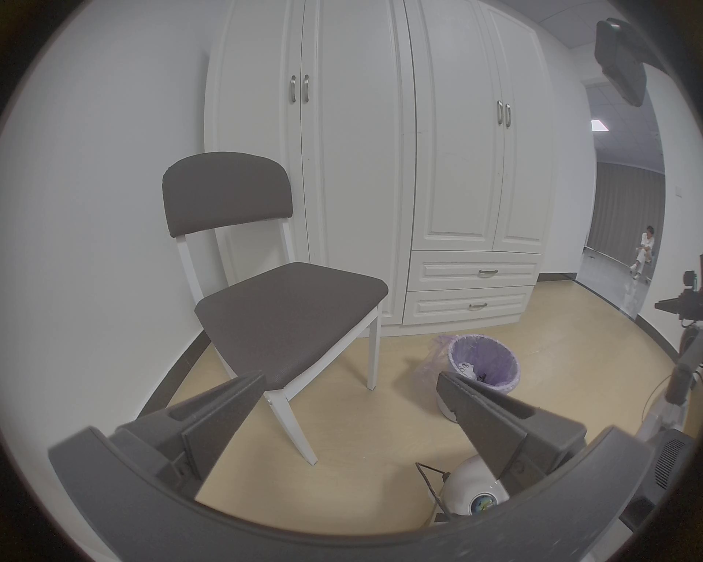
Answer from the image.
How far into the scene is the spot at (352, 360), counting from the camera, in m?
0.787 m
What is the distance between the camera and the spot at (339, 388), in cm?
65.7 cm
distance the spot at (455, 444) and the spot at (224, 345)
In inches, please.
26.9 in
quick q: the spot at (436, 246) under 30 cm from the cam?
No
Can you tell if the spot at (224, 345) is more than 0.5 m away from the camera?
No
